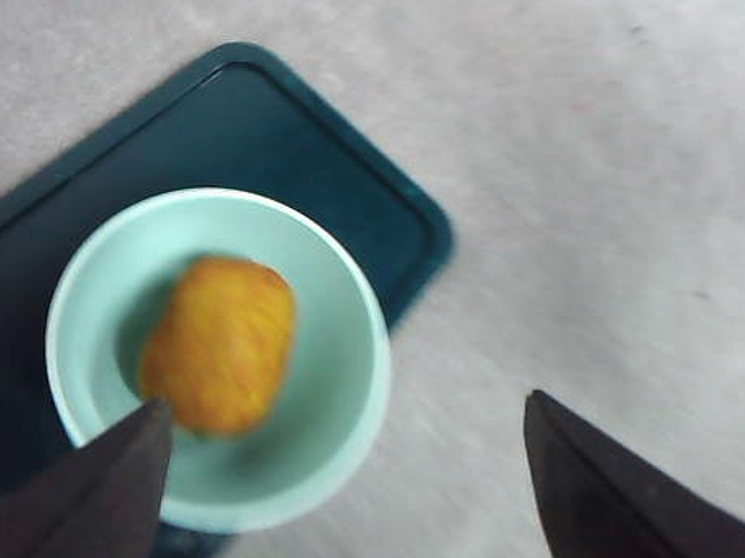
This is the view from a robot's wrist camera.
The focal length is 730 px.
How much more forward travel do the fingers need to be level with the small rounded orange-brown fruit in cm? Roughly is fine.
About 14 centimetres
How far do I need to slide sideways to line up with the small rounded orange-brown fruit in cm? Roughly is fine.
Left: 5 centimetres
